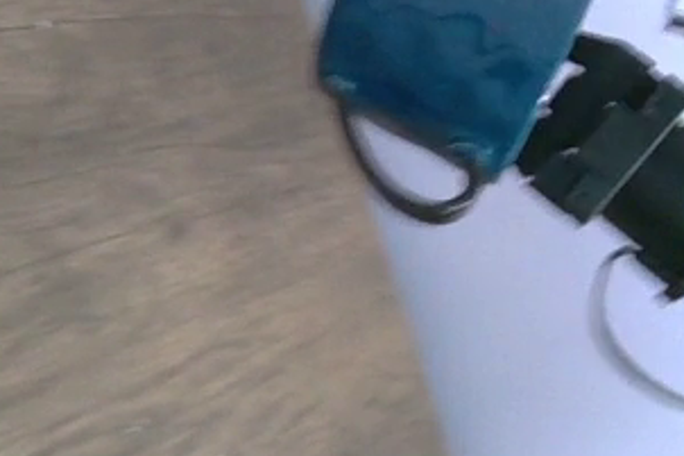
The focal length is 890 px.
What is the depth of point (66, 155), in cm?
48.1
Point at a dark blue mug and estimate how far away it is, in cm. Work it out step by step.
Pixel: (451, 28)
Endpoints: (330, 19), (534, 111)
Size in the image = √((534 − 330)² + (111 − 19)²) = 224 px
Actual size ≈ 8.0 cm
Depth = focal length × actual size ÷ size in the image = 890 × 8.0 ÷ 224 = 31.8 cm
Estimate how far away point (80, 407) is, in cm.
44.8
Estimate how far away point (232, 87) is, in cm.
63.2
